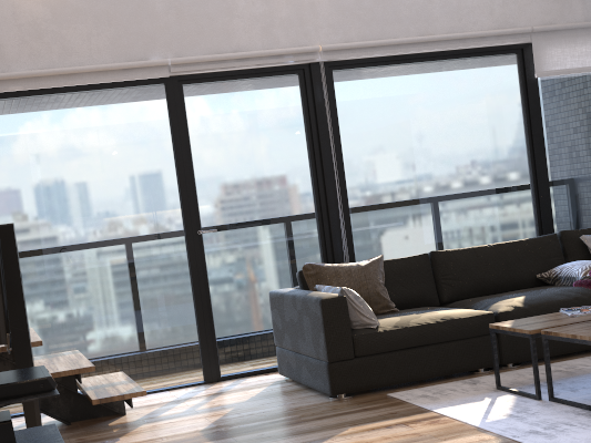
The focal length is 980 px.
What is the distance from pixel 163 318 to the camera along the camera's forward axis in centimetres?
643

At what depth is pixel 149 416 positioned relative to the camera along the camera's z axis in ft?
18.4

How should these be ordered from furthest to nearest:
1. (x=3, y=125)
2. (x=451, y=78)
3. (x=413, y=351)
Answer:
(x=451, y=78) → (x=3, y=125) → (x=413, y=351)

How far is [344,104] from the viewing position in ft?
22.6

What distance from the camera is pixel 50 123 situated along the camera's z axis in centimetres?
623

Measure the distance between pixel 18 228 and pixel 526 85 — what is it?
148 inches

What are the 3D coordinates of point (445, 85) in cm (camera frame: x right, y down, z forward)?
(106, -96, 713)

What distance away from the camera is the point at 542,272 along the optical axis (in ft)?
21.7

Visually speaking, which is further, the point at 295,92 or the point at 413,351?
the point at 295,92

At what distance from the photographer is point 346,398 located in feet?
17.9

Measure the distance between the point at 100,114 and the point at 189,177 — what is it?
705 millimetres

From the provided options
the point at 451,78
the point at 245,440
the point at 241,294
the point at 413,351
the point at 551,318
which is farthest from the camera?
the point at 451,78

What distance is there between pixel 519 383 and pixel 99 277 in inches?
107

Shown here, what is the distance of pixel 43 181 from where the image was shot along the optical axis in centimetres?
620

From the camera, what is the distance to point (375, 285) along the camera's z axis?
610 centimetres

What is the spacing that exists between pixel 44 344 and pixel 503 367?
2.84 metres

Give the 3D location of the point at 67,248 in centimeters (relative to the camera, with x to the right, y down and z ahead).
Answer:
(-147, 17, 623)

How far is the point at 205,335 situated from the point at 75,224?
3.69 ft

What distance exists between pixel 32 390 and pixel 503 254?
3.91 meters

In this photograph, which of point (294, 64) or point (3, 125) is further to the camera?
point (294, 64)

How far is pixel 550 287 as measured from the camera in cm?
639

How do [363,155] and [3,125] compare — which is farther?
[363,155]

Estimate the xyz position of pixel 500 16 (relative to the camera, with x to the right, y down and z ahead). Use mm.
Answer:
(1450, -1455, 7189)
